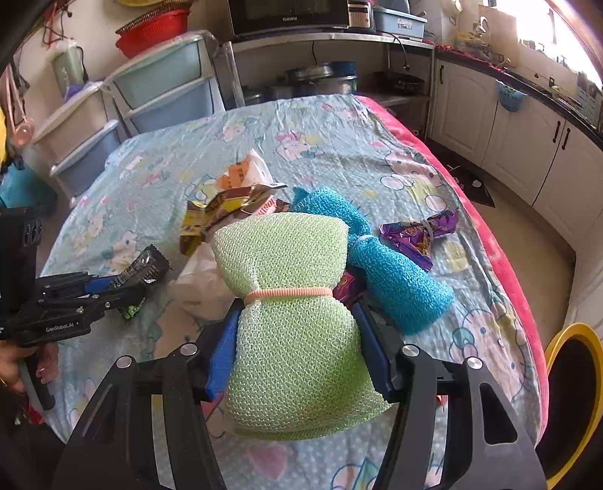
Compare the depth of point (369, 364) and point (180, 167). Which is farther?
point (180, 167)
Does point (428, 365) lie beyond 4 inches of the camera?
no
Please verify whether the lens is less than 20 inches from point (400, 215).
yes
